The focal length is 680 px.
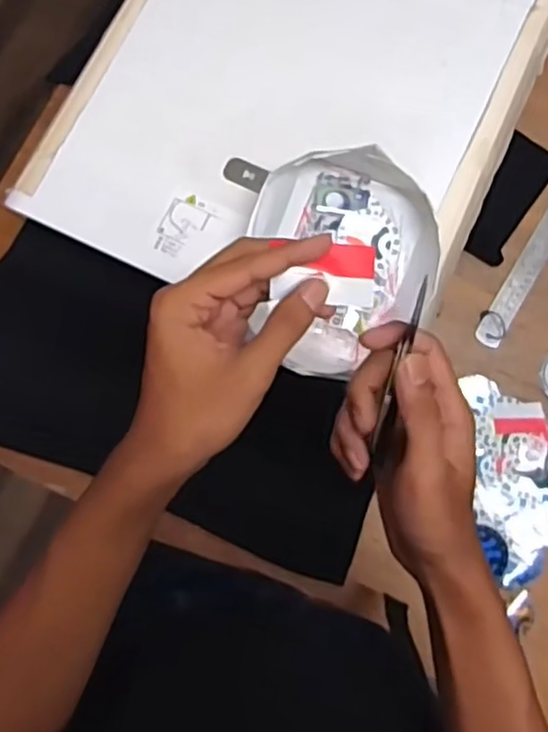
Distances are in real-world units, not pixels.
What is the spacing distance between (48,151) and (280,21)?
25.8 centimetres

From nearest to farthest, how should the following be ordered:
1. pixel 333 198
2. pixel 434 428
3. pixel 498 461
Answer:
pixel 434 428 < pixel 333 198 < pixel 498 461

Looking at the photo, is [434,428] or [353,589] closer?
[434,428]

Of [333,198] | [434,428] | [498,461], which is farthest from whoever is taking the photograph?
[498,461]

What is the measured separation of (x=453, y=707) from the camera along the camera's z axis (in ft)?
1.393

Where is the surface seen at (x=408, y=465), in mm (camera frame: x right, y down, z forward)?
(74, 50, 383)

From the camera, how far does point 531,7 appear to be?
609 millimetres

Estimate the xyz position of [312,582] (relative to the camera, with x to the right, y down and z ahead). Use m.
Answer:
(0.042, 0.213, 0.765)

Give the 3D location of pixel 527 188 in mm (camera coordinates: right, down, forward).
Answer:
(301, -211, 768)

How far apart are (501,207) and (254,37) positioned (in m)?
0.350

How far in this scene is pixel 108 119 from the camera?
624 millimetres

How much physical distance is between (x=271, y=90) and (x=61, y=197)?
8.77 inches

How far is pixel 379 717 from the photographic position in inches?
24.23

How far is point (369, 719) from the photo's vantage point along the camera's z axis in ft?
2.029

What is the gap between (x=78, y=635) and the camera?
15.89 inches

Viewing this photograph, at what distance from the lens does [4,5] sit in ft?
5.604

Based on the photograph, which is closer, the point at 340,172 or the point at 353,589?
the point at 340,172

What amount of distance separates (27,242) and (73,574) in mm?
438

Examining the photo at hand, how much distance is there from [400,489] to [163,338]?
15.2cm

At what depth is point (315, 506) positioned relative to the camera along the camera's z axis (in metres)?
0.759

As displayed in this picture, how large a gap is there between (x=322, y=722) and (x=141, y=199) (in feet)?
1.520

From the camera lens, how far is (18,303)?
74.8cm

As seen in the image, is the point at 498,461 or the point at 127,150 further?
the point at 498,461
